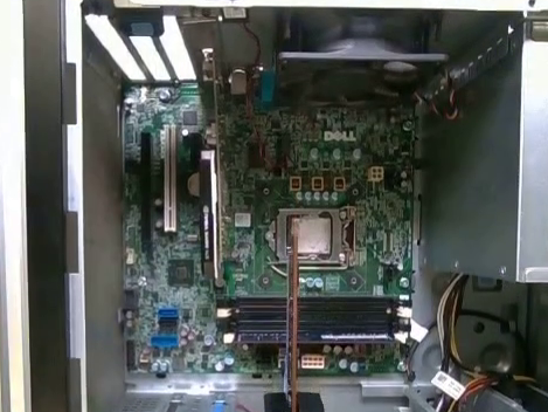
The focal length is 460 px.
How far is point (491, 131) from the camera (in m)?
0.277
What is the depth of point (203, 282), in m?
0.395
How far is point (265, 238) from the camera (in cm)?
39.1
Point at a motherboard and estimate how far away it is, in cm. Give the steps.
Location: (327, 169)
Edges: (124, 228), (411, 232)
Apparent size = sqrt((411 - 124)^2 + (232 - 228)^2) = 287 px
Physical size ≈ 24.4 cm
Depth = focal length * physical size / apparent size = 460 * 24.4 / 287 = 39.1 cm
